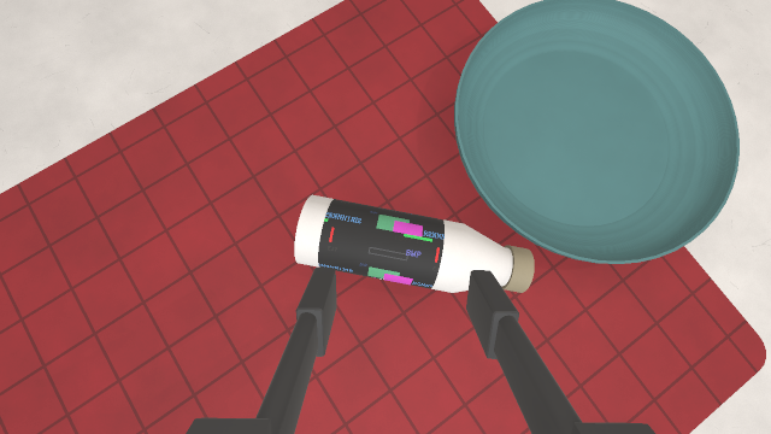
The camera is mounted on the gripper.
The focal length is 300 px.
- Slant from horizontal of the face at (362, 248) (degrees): 19
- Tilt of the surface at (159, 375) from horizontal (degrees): 0
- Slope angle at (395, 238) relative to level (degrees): 7
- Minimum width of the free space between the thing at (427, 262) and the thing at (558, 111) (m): 0.007
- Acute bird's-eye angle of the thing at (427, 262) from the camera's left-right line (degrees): 11
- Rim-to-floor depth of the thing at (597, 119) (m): 0.025
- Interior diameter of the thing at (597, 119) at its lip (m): 0.205
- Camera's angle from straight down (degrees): 10
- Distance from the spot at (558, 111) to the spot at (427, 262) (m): 0.176
